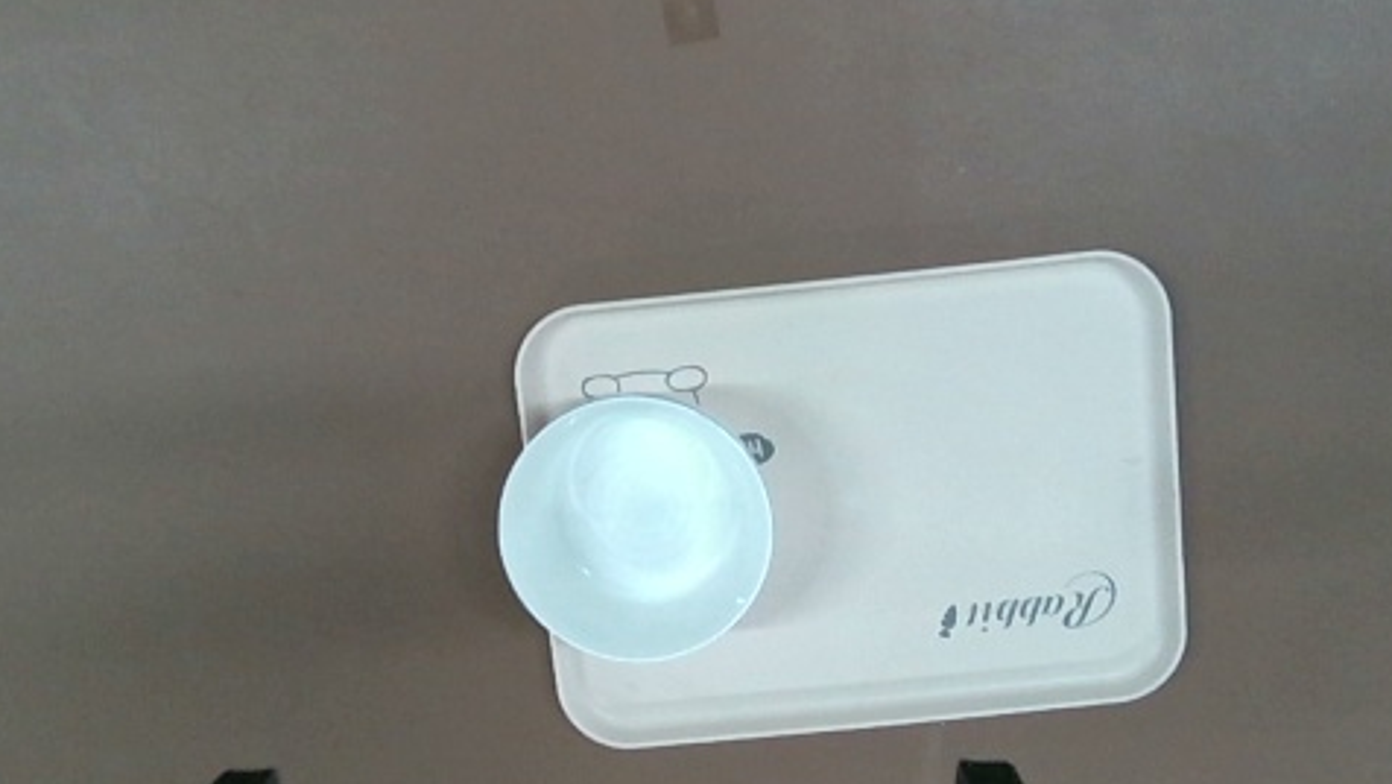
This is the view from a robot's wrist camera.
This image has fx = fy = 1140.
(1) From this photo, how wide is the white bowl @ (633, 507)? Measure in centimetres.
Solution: 11.8 centimetres.
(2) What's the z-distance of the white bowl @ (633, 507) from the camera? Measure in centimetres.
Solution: 52.9 centimetres.
